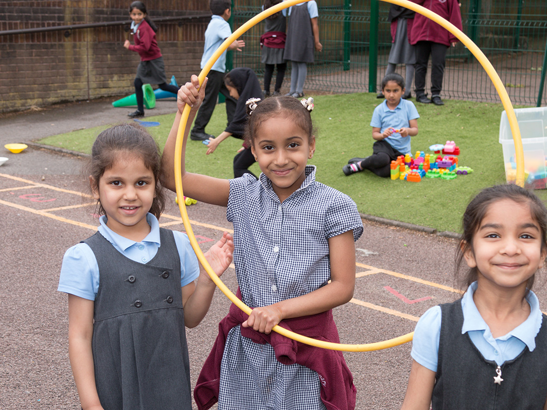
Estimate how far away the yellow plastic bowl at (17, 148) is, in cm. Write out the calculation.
Edge pixels: (4, 147), (27, 147)
Real span ≈ 36.6 cm
Span in the image = 27 - 4 = 23 px
Focal length ≈ 650 px
Distance = focal length · real span / span in the image = 650 · 36.6 / 23 = 1034.3 cm
